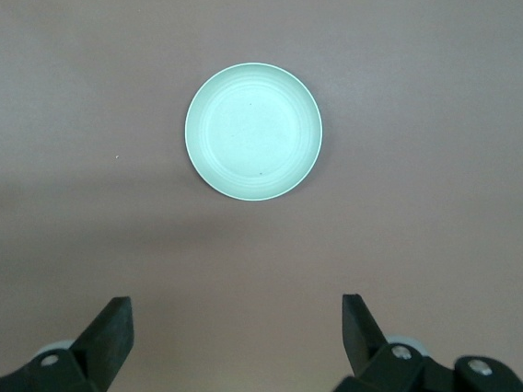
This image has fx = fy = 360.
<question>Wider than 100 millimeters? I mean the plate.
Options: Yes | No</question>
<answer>Yes</answer>
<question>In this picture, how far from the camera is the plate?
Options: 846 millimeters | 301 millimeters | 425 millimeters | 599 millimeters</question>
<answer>599 millimeters</answer>
